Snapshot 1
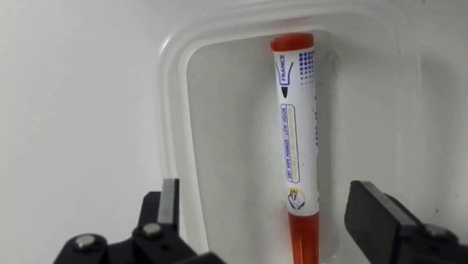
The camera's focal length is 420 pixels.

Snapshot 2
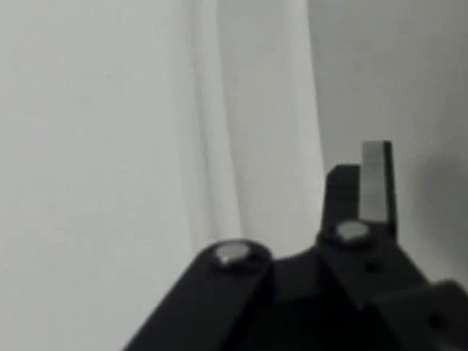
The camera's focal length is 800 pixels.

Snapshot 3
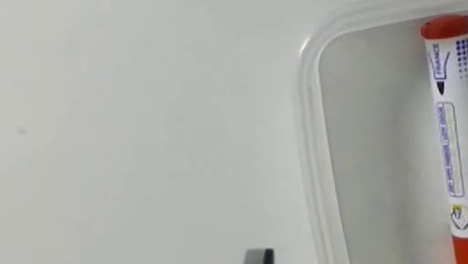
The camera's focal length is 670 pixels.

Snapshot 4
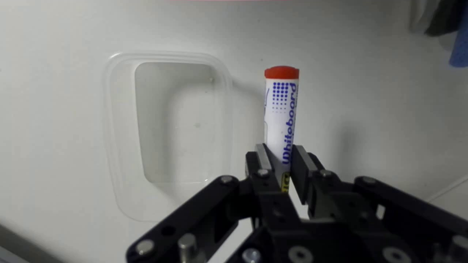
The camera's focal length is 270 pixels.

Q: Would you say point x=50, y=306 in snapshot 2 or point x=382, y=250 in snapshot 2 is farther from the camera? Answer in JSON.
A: {"value": "point x=50, y=306 in snapshot 2"}
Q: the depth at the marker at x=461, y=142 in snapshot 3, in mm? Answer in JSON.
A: {"value_mm": 271}
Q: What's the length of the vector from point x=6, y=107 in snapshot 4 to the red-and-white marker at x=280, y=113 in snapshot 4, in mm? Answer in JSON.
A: {"value_mm": 274}
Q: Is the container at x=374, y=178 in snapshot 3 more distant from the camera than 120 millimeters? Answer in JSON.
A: {"value": true}
